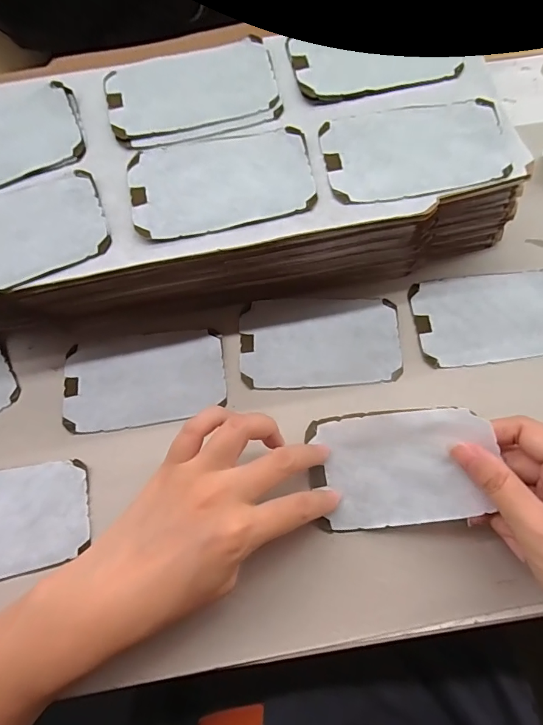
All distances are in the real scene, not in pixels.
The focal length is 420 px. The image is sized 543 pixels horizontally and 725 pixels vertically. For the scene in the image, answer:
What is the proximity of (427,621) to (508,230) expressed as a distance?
0.300m

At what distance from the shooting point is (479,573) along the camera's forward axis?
27.1 cm

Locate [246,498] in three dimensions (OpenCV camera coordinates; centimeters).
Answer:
(-1.4, 7.5, 23.4)

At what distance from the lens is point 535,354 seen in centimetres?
31.5

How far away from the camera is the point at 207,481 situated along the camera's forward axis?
0.776ft

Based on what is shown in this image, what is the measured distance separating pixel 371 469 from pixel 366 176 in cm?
19.7

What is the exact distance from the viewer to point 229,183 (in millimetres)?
286

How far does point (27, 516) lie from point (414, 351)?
299mm

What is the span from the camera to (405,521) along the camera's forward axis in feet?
0.882

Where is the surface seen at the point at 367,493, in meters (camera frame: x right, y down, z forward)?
(0.064, 0.087, 0.282)

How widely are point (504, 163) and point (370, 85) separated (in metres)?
0.112

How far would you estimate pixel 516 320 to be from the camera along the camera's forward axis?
32.0 cm

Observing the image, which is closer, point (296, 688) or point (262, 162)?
point (262, 162)

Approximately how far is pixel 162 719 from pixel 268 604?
0.648 feet

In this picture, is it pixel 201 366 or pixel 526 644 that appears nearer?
pixel 201 366

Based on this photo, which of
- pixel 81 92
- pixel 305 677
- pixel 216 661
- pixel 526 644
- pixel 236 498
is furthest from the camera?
pixel 526 644

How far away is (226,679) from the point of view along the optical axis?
34.8 centimetres

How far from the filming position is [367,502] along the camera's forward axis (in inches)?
11.03

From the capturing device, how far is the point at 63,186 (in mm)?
284

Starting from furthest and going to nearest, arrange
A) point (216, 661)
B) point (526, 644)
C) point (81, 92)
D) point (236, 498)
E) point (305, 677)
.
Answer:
point (526, 644) > point (305, 677) > point (81, 92) > point (216, 661) > point (236, 498)

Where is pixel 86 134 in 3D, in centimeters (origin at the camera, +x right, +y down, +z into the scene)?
(-13.2, -16.2, 30.1)

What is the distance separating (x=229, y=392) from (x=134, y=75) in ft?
0.818
